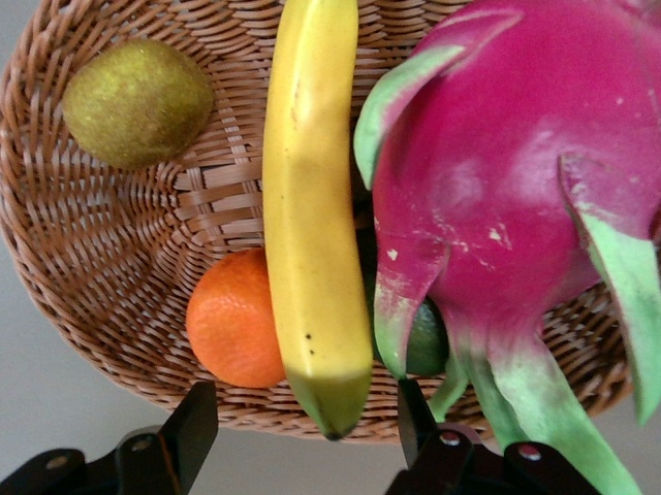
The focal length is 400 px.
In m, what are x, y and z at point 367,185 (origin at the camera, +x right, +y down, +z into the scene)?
(0.012, -0.022, 0.139)

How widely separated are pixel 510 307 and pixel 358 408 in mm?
70

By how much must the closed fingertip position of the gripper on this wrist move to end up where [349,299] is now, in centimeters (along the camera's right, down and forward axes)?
(1.8, -3.9, -0.1)

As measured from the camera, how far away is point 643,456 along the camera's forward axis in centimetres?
25.2

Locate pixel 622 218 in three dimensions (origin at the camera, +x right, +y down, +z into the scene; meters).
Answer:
(0.078, -0.008, 0.107)

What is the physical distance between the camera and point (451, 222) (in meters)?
0.122

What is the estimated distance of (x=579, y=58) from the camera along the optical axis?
4.15 inches

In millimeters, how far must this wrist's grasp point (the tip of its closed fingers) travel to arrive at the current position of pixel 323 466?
173

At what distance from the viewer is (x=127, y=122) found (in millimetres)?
185

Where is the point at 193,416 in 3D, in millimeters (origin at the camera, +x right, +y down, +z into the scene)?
(-45, 54, 129)

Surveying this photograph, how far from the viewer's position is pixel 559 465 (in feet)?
0.316

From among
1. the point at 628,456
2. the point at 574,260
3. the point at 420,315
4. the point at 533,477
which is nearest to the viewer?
the point at 533,477

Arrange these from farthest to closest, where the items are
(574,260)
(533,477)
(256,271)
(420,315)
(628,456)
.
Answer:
1. (628,456)
2. (256,271)
3. (420,315)
4. (574,260)
5. (533,477)

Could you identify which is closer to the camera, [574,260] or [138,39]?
[574,260]

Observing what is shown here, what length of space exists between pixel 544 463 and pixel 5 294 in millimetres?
378

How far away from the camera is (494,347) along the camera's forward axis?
15.0 centimetres

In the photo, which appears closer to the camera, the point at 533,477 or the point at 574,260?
the point at 533,477

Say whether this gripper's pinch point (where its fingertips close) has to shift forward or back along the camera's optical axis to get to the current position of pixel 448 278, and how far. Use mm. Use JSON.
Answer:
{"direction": "back", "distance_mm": 32}

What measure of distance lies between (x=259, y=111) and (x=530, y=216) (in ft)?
0.553

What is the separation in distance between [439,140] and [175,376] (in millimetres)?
203

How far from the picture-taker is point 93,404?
329mm

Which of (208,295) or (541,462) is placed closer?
(541,462)

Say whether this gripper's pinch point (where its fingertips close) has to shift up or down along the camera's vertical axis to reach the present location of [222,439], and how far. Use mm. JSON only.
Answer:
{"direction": "down", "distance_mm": 92}

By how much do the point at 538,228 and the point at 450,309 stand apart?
0.050m

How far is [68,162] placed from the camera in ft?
0.731

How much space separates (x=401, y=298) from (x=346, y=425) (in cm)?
5.5

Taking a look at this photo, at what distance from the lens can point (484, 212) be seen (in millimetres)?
116
